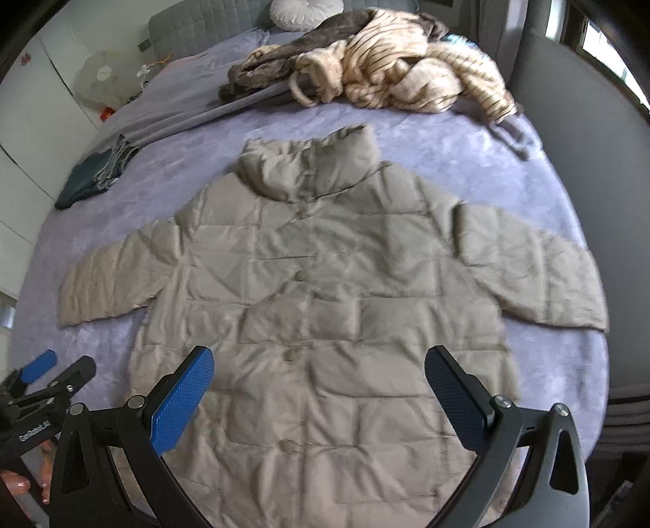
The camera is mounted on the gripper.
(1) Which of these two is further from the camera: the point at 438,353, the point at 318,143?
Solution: The point at 318,143.
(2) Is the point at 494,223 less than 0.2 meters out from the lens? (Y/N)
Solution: N.
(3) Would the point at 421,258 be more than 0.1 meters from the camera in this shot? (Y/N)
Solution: Y.
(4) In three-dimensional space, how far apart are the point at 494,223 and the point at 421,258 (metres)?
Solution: 0.147 meters.
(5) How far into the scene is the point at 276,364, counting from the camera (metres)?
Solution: 0.250 meters.
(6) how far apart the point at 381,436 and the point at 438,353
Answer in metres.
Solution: 0.166 meters.
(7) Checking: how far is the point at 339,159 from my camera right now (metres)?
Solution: 0.336 meters.
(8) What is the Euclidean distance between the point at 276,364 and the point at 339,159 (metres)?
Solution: 0.288 meters.
